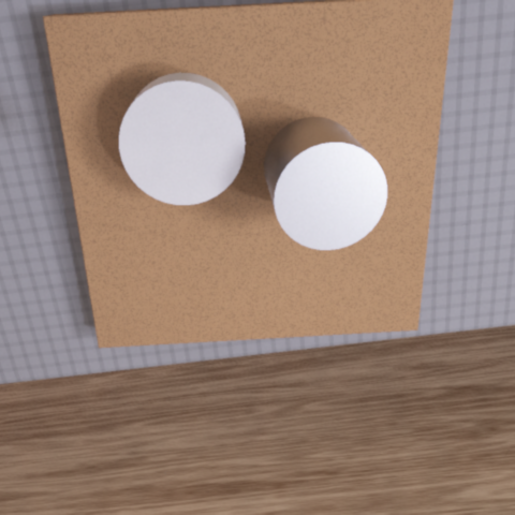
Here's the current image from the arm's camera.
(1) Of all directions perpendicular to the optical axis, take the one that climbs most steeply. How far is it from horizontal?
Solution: 26 degrees
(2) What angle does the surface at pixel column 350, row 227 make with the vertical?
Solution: 90 degrees
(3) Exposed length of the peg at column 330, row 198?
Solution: 4.8 centimetres
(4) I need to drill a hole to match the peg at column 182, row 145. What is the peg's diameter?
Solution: 5.2 centimetres
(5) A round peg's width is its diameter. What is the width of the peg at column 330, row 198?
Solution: 4.5 centimetres
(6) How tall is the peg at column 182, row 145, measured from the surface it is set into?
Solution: 2.4 centimetres
